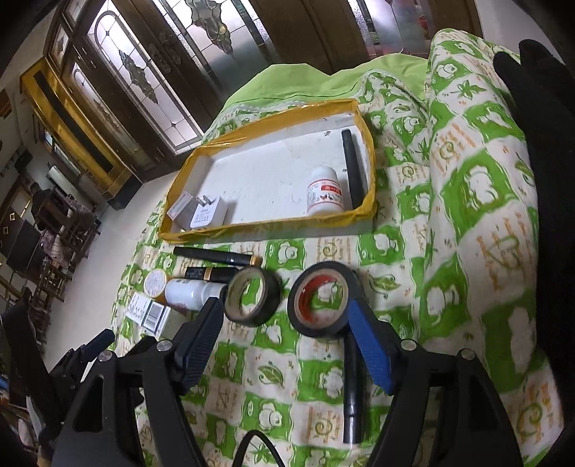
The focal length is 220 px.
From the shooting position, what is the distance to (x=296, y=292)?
177 mm

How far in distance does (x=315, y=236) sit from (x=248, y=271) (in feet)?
0.242

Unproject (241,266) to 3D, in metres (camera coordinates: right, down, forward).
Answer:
(-0.049, 0.026, 0.234)

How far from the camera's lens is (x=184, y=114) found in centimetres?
131.1

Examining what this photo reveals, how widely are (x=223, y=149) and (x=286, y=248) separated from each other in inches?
9.86

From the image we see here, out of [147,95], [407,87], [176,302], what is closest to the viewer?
[176,302]

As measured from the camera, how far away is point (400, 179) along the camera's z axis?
0.659 feet

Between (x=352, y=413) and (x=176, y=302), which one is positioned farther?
(x=176, y=302)

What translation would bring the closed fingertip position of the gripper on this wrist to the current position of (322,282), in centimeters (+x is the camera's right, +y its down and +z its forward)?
(2.8, -0.3, 4.9)

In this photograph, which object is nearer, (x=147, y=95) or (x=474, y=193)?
(x=474, y=193)

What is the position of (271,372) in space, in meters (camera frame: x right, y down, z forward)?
(-0.013, 0.107, 0.159)

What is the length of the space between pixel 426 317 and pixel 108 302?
1991mm

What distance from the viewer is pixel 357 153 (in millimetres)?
241

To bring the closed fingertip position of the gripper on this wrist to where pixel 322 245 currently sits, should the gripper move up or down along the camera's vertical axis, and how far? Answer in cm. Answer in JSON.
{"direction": "up", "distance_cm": 3.3}

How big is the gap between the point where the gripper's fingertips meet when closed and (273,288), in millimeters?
62

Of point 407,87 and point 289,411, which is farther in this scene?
point 407,87

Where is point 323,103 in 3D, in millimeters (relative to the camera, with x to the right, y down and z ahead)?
(50, -190, 258)

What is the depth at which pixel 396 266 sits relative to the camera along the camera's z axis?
0.550 feet

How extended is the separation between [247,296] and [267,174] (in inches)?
6.86

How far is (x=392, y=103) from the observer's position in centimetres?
22.2

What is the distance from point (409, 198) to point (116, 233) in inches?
102.29

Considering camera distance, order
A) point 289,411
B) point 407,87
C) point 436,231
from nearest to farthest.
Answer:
1. point 436,231
2. point 289,411
3. point 407,87

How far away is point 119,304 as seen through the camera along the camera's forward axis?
26.3 centimetres

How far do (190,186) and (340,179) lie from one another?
253 mm

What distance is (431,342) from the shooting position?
0.085 m

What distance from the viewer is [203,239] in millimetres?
264

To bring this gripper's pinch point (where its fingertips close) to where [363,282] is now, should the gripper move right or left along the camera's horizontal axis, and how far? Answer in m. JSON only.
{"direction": "right", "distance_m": 0.061}
